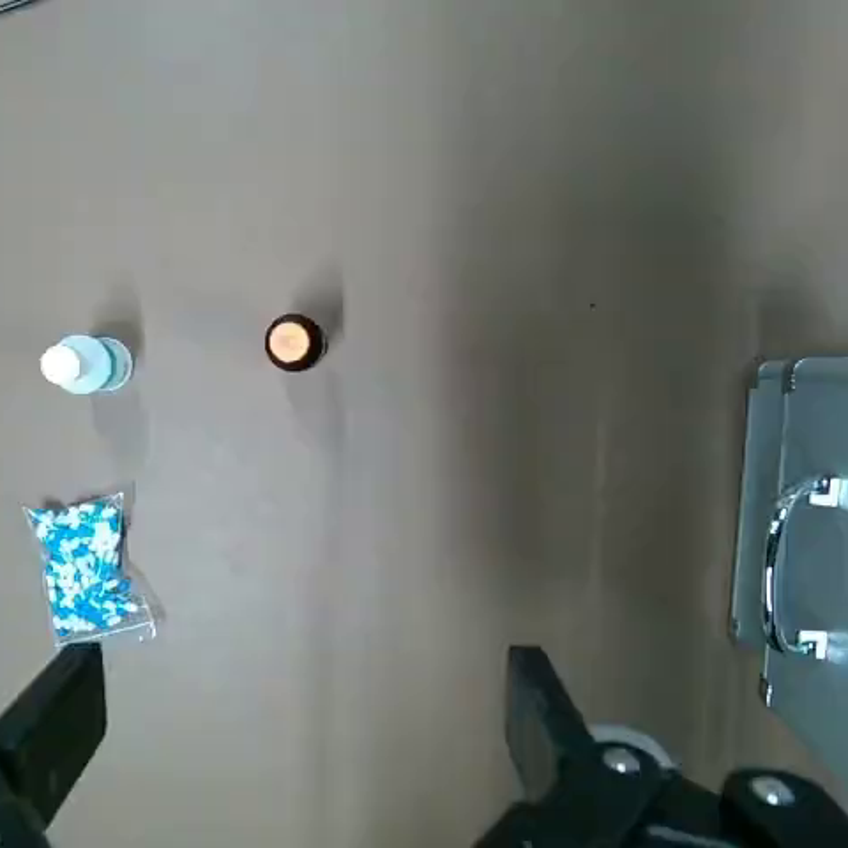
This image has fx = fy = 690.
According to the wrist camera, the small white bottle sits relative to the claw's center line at 6 cm up.
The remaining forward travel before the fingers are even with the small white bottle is 36 cm.
